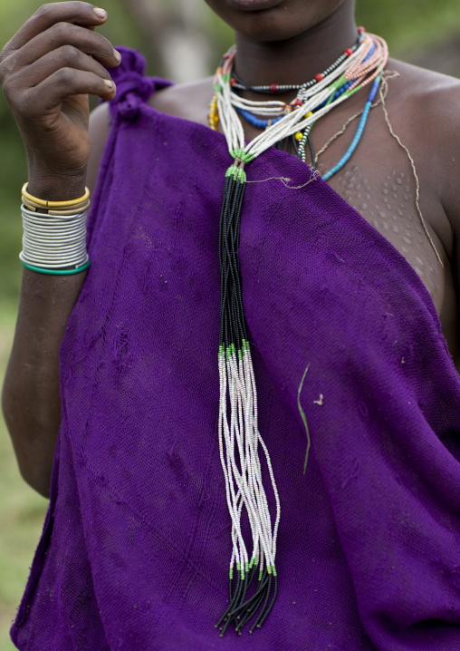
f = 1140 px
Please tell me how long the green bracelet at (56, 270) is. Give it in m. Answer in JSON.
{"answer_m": 0.057}
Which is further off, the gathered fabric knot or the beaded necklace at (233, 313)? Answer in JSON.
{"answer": "gathered fabric knot"}
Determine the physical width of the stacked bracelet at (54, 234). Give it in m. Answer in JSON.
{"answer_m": 0.059}
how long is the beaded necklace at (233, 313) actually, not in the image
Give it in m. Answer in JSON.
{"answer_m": 0.477}
